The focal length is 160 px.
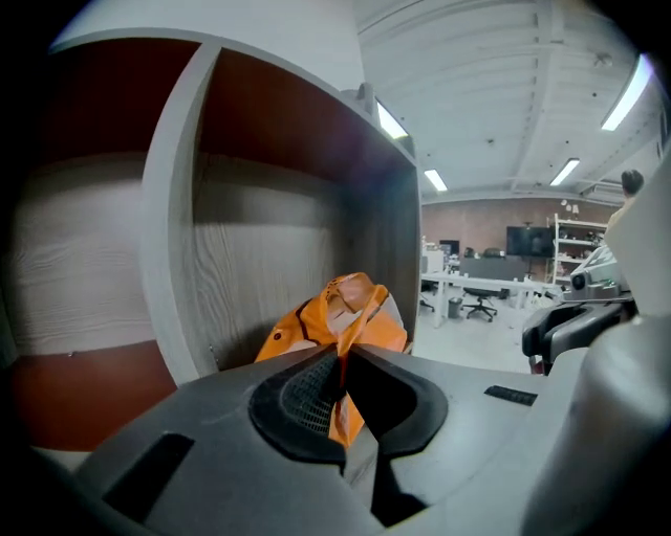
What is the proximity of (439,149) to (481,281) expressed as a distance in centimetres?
226.2

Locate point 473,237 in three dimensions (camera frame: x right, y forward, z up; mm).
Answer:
(3415, 3309, 768)

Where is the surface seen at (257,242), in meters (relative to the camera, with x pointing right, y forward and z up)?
(-0.101, 0.181, 0.030)

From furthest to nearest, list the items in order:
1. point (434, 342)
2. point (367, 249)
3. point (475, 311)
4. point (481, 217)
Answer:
point (481, 217), point (475, 311), point (434, 342), point (367, 249)

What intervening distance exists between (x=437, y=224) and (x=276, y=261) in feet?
15.176

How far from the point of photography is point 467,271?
169.9 cm

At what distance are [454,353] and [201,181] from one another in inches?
88.20

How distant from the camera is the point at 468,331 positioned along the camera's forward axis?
1.796m

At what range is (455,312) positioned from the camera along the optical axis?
2.201 meters

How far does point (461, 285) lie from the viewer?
165.5 cm

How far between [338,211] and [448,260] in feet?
7.752

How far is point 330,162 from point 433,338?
227.5 cm

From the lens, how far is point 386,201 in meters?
0.236

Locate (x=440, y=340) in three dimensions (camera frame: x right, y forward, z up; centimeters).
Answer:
(128.8, 171.1, -94.0)

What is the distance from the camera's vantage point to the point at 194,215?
12.7cm

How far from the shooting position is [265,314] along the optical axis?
7.64 inches

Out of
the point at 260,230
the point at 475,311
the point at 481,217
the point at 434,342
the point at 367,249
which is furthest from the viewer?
the point at 481,217

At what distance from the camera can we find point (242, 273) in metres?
0.171

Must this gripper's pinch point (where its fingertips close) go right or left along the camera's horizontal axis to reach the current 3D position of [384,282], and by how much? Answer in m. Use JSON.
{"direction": "right", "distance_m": 0.067}

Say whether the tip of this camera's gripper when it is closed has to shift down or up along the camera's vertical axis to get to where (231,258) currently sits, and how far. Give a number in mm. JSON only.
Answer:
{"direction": "up", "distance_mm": 64}

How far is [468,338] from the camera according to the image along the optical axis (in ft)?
5.364

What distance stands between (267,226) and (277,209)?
27 millimetres

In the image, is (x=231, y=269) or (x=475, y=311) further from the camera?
(x=475, y=311)

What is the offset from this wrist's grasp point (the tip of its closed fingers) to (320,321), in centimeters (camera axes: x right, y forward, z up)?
(-2.2, 0.5, 1.2)

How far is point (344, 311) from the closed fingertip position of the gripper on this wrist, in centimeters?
2.2

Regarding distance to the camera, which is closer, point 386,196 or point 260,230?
point 260,230
